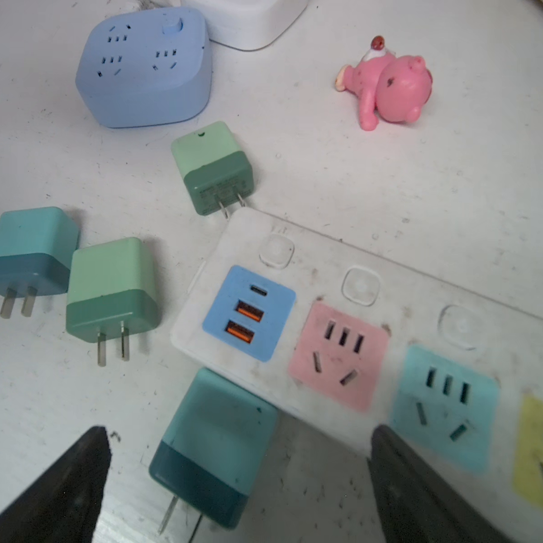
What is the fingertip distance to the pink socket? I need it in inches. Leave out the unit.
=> 2.3
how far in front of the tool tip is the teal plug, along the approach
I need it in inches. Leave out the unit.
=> 0.7
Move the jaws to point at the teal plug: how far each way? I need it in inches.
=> 0.4 left, 1.1 down
